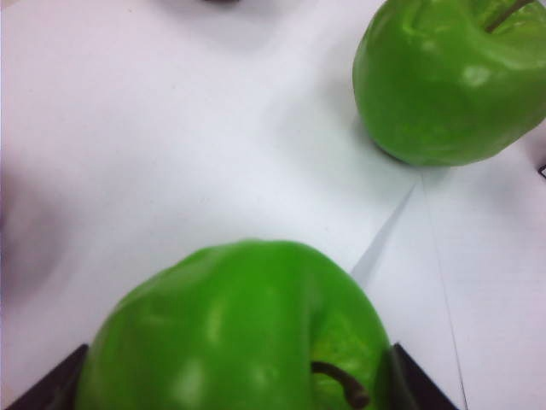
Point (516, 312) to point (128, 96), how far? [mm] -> around 179 millimeters
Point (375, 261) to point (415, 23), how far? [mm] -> around 86 millimeters
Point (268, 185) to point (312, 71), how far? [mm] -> around 63 millimeters
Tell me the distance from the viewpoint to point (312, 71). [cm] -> around 18.2 centimeters
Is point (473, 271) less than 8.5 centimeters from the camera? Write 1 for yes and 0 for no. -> 0
